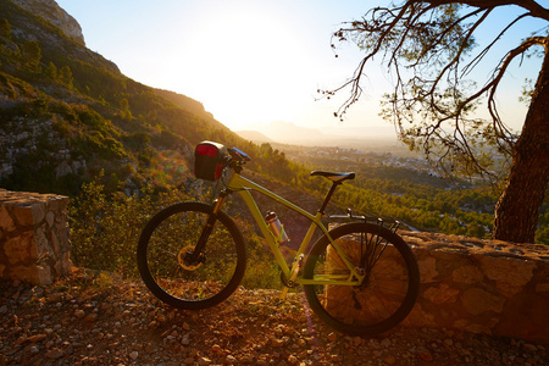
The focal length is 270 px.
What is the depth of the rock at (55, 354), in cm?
224.4
